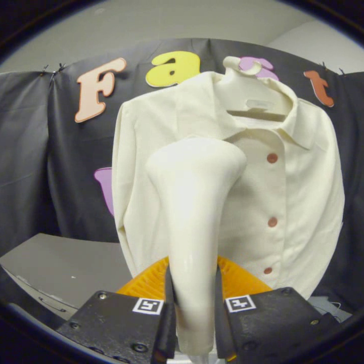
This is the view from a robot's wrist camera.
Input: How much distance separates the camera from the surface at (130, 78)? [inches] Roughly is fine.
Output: Looks like 21 in.
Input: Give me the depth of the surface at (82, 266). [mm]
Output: It's roughly 309 mm from the lens.
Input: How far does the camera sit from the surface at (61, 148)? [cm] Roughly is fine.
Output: Close to 59 cm.
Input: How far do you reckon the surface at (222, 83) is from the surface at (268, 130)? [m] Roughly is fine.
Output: About 0.11 m, straight-line.
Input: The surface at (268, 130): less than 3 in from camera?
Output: No.
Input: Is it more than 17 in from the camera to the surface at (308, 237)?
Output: No.
